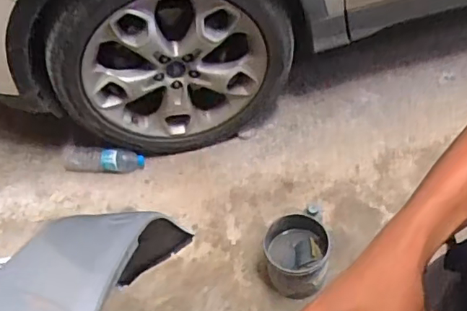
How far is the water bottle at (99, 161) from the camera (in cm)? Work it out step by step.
Endpoints: (63, 158), (145, 163)
Real span ≈ 27.0 cm
Span in pixels = sqrt((145 - 63)^2 + (163 - 158)^2) = 82 px
Focal length ≈ 520 px
Distance from the camera = focal length * real span / span in pixels = 520 * 27.0 / 82 = 171.2 cm
